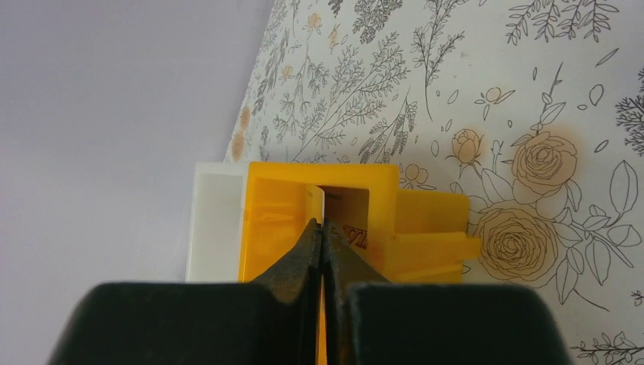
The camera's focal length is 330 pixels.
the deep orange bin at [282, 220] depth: 0.218 meters.
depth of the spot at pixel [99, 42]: 0.325 meters.
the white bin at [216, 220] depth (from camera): 0.311 meters.
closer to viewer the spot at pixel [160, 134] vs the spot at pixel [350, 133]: The spot at pixel [350, 133].
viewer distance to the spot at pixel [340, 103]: 0.272 meters.
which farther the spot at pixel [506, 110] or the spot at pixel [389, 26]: The spot at pixel [389, 26].
